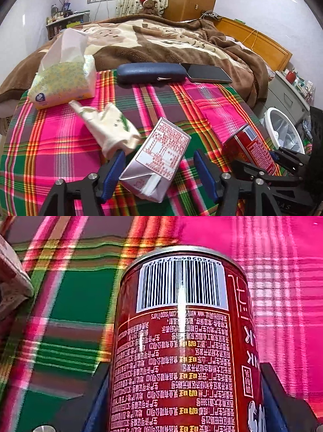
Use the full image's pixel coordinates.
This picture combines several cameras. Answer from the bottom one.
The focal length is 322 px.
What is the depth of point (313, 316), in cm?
13.9
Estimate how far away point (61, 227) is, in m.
0.211
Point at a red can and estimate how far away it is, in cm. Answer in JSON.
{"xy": [184, 389], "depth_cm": 8.1}
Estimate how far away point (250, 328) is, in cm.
10.3
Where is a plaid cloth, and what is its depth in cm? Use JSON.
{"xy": [319, 259], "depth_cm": 15.6}
